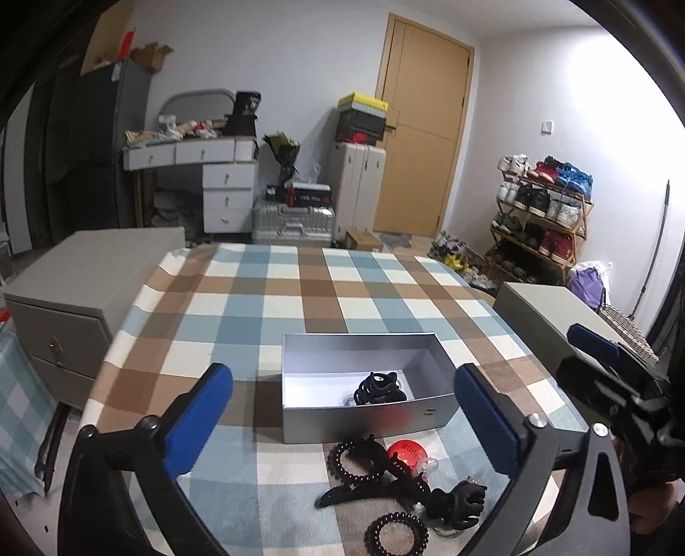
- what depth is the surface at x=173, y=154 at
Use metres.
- It's roughly 1.214 metres from the lens.
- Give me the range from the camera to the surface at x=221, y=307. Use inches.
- It's roughly 15.3 inches from the lens.
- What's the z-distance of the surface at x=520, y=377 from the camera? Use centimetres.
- That's 33.9 centimetres.
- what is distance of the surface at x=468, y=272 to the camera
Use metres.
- Approximately 1.586 metres.
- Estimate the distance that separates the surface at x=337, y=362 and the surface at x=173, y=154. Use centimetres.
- About 167.2 centimetres.
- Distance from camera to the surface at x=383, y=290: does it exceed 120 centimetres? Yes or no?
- No
